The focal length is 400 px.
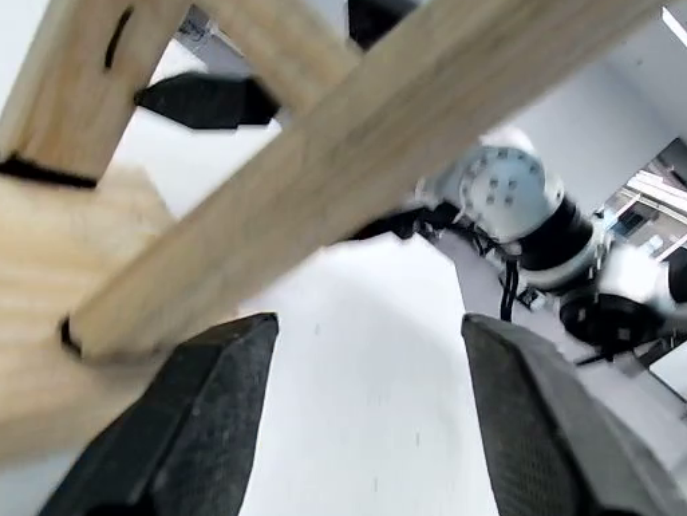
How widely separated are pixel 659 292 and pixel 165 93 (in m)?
0.354

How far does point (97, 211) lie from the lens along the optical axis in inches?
7.78

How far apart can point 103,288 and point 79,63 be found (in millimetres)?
95

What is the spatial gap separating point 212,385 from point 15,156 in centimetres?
17.3

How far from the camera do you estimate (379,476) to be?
0.212 metres

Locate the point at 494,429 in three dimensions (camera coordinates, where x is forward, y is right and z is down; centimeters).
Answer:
(7.4, 2.9, 3.3)

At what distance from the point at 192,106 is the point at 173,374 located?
172 mm

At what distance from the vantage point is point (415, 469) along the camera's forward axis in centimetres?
23.2

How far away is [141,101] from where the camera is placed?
0.624 feet

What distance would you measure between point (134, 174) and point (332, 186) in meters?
0.181

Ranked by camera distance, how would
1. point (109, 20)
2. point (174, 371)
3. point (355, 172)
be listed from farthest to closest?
point (109, 20)
point (355, 172)
point (174, 371)

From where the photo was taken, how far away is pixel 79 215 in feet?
0.618

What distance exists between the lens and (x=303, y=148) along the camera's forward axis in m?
0.099

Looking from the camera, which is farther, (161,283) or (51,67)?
(51,67)

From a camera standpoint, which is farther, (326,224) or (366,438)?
(366,438)

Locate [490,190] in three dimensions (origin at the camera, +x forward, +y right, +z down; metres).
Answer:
(0.267, 0.097, -0.044)

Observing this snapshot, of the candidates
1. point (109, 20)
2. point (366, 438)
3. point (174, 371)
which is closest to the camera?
point (174, 371)

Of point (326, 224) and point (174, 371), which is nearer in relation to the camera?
point (174, 371)

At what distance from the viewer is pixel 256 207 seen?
106mm

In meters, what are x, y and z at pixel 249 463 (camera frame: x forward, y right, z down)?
(0.081, -0.019, 0.042)

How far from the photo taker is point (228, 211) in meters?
0.109

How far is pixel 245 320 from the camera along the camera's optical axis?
0.295ft

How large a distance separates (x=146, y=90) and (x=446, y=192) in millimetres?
178
